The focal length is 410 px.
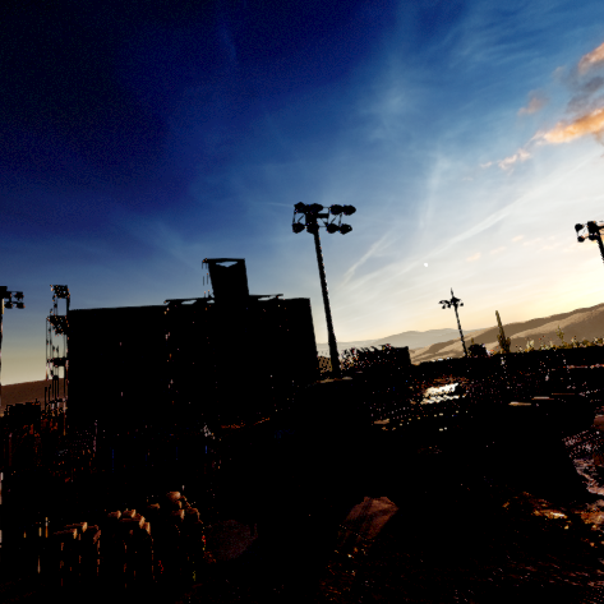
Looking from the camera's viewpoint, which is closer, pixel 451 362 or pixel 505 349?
pixel 451 362

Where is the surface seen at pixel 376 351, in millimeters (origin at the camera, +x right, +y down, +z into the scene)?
(9741, 6313, 56285)

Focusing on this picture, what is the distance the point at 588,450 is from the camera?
17.7m

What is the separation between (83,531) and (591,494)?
13.5 meters

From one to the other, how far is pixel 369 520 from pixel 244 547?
151 inches

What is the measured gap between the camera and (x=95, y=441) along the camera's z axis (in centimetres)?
3419

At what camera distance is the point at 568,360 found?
57.7 metres

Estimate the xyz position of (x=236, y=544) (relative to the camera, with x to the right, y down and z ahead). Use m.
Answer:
(-1.94, 6.97, 12.63)

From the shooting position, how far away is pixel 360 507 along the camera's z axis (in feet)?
47.6

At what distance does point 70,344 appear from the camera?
35.0 metres

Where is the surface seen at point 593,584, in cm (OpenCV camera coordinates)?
(570, 548, 903)

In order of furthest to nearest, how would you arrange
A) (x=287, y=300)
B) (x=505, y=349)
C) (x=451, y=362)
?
1. (x=505, y=349)
2. (x=451, y=362)
3. (x=287, y=300)

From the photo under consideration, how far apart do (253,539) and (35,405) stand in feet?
86.3

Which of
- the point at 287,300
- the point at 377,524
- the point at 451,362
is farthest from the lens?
the point at 451,362

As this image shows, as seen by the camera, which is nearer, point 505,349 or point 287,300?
point 287,300

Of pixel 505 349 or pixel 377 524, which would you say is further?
pixel 505 349

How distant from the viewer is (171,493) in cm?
1277

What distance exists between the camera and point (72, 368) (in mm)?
34688

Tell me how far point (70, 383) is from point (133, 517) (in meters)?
28.2

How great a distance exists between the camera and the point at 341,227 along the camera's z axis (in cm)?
1758

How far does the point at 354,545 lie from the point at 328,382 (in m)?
4.28

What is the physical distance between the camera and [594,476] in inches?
594

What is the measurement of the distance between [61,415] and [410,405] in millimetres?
55038
